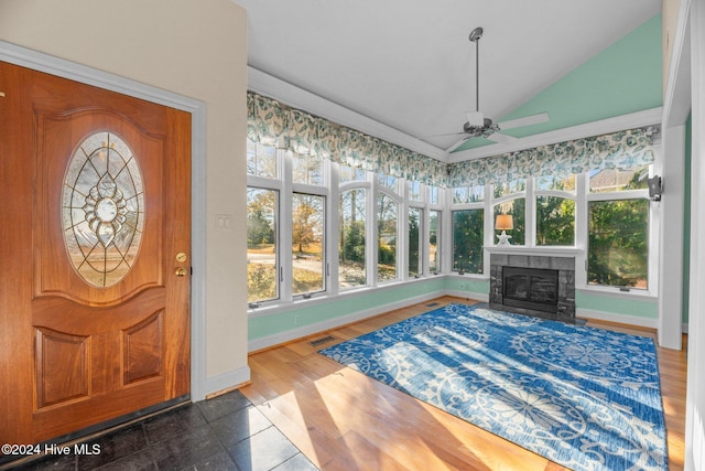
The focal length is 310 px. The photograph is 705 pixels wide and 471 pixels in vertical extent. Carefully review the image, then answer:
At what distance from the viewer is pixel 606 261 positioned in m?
4.32

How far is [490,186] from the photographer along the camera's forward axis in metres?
5.41

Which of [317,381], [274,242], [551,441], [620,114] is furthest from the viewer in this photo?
[620,114]

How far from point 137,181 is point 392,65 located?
282 centimetres

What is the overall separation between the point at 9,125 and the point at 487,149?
18.3 ft

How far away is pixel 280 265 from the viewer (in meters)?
3.40

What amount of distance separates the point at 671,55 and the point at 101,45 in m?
3.93

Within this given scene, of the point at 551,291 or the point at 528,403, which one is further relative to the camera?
the point at 551,291

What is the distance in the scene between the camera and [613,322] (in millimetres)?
4148

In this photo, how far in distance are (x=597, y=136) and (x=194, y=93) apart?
4.97 metres

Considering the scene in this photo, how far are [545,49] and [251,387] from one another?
494 cm

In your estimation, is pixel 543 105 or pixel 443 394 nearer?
pixel 443 394

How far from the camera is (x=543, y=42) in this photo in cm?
367

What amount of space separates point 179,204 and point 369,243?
2783 mm

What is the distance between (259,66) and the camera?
10.0 ft

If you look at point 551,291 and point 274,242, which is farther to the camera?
point 551,291

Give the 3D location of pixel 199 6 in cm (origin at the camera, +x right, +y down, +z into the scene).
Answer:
(-111, -167, 224)

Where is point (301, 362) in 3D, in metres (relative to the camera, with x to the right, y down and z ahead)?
(-0.48, 1.20, 2.89)

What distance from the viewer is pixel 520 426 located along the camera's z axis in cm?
193

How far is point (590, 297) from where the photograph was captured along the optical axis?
4.36m

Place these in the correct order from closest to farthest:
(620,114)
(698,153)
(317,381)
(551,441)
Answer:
(698,153) → (551,441) → (317,381) → (620,114)

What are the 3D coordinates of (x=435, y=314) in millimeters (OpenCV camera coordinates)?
(1225, 1168, 4508)

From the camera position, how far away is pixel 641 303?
396cm
